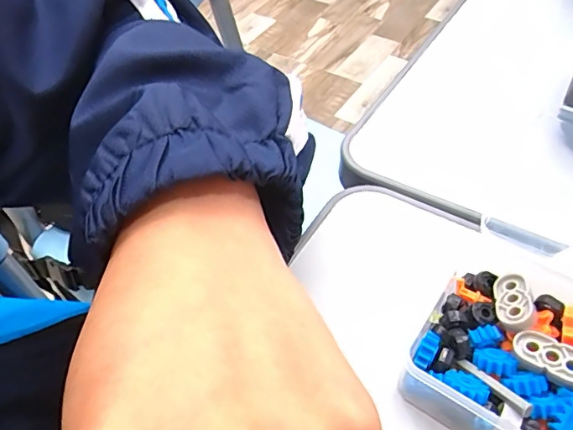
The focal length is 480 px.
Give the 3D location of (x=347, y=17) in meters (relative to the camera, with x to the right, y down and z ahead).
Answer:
(0.195, -0.630, 1.531)

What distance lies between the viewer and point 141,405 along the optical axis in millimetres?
97

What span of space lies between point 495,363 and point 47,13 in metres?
0.244

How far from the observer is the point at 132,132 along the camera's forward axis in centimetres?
15.7

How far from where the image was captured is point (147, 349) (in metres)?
0.107

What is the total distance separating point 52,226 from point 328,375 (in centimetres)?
55.7

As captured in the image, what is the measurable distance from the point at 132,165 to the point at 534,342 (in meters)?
0.147

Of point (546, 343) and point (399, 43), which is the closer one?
point (546, 343)

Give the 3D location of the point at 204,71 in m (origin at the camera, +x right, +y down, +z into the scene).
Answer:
(-0.033, -0.058, 0.194)

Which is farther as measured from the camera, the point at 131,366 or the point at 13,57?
the point at 13,57

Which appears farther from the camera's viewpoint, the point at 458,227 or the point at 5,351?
the point at 5,351

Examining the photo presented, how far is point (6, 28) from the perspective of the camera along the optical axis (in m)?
0.211

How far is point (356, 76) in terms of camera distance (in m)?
1.338

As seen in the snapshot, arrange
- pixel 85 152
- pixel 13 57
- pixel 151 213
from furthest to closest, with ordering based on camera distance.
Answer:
pixel 13 57
pixel 85 152
pixel 151 213

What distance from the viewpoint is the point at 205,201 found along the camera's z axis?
0.145 m

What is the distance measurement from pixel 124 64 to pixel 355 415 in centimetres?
15.4

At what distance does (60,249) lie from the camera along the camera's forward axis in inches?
23.29

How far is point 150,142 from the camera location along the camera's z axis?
155 millimetres

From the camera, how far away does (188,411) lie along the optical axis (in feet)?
0.315

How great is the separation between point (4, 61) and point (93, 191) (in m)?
0.102

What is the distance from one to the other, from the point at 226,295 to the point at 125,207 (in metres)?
0.040

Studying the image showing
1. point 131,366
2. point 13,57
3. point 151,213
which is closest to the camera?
point 131,366

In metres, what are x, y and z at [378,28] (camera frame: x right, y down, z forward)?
(0.281, -0.569, 1.463)
